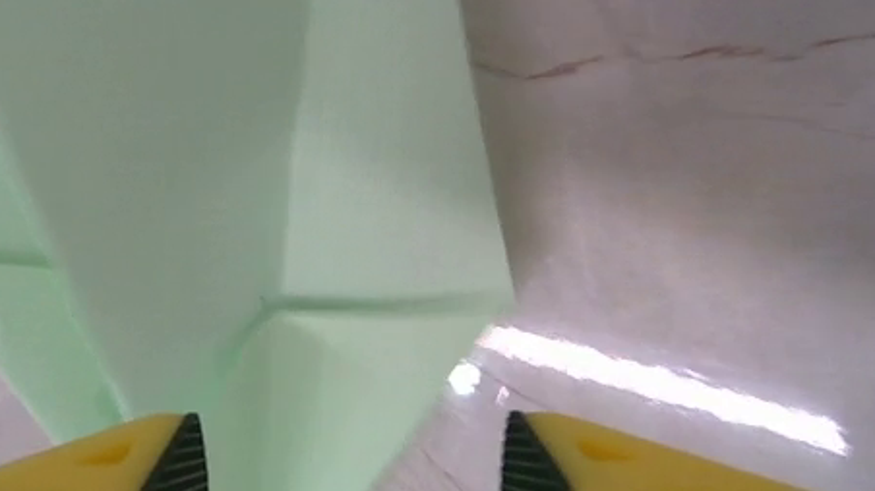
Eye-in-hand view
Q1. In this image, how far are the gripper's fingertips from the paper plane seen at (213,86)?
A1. 69 mm away.

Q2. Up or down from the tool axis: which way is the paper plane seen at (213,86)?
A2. It's up in the gripper's frame.

